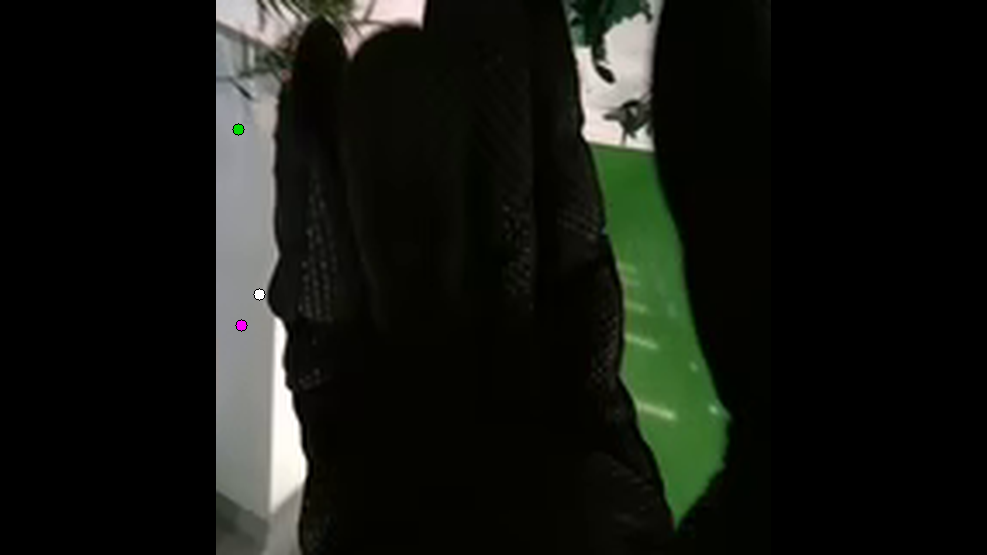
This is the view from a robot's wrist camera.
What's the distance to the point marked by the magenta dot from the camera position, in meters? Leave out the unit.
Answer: 2.75
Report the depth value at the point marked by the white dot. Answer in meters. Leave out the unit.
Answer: 2.70
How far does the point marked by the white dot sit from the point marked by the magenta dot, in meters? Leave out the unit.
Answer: 0.21
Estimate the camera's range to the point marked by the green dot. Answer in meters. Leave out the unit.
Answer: 2.64
